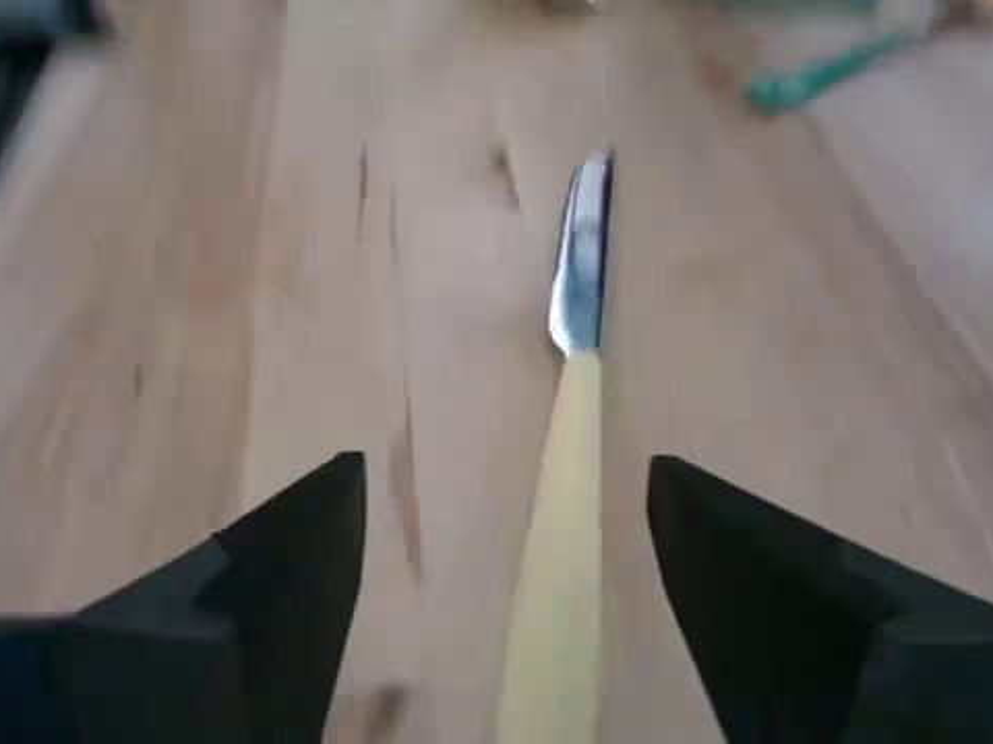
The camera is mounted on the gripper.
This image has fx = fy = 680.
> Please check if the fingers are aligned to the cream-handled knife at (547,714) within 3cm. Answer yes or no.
No
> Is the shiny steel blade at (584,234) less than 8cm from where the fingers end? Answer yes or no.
No
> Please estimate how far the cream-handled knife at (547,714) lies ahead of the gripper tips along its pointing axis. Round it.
Approx. 1cm
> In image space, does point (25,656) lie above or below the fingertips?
Below
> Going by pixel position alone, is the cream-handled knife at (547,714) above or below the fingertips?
Below
